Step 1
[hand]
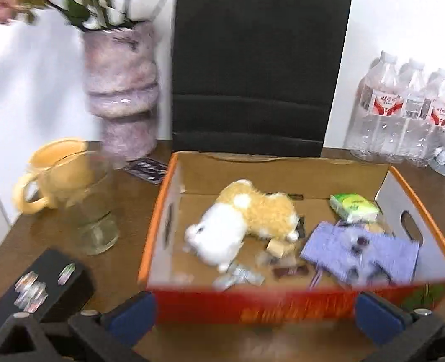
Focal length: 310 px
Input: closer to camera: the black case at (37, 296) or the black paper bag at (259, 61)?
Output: That's the black case.
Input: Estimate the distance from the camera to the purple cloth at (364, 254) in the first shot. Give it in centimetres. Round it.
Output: 35 cm or so.
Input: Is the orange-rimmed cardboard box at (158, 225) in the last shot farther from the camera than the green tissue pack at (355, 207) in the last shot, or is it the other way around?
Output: The green tissue pack is the more distant one.
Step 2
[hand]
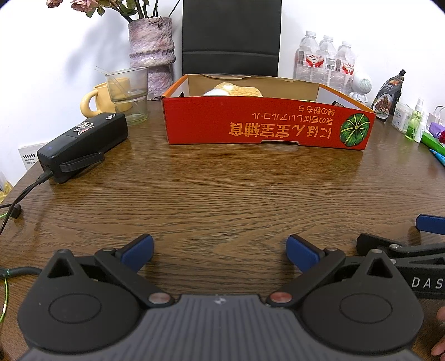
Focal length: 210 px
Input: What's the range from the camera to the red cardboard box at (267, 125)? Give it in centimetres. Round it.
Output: Somewhere near 27 cm.
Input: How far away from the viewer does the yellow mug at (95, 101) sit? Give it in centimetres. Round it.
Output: Around 41 cm.
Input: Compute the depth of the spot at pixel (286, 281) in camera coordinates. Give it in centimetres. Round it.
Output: 13 cm or so.
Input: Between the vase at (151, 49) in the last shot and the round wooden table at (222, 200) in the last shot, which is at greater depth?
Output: I think the vase.
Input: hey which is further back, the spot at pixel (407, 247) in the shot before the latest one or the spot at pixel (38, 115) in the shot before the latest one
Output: The spot at pixel (38, 115) in the shot before the latest one sits farther back.
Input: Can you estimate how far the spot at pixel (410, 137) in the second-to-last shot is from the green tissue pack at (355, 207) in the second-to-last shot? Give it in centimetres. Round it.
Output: ~29 cm
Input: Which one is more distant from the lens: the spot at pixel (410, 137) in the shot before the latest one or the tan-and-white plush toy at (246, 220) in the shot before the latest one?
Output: I think the spot at pixel (410, 137) in the shot before the latest one.
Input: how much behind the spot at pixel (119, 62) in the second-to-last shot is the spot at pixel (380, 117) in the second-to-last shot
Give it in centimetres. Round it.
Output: 9 cm farther.
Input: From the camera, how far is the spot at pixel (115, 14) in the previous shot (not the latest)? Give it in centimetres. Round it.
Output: Looks like 41 cm.
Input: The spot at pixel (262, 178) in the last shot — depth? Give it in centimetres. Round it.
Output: Close to 23 cm.
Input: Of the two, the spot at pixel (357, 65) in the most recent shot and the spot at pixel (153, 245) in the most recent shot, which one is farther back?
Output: It would be the spot at pixel (357, 65) in the most recent shot.
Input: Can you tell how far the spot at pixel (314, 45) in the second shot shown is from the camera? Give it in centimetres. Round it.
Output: I'd estimate 49 cm.
